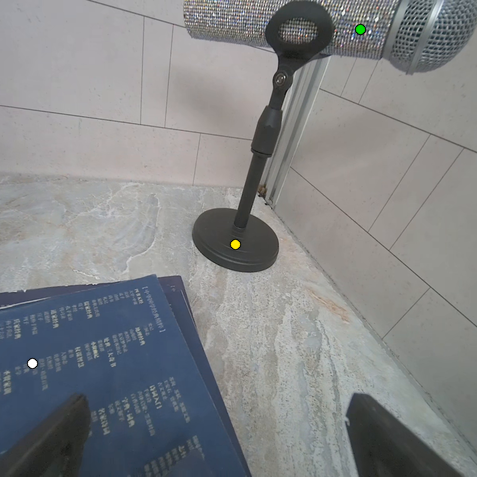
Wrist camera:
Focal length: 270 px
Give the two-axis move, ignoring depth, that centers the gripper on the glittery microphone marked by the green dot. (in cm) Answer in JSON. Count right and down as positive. {"right_cm": 9.8, "down_cm": -13.3}
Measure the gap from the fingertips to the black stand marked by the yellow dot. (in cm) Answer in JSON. {"answer_cm": 24.3}
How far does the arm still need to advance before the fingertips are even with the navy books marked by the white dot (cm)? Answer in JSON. {"answer_cm": 4.7}
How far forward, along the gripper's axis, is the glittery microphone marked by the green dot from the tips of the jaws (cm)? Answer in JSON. {"answer_cm": 17.3}
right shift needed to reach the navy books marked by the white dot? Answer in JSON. {"answer": false}
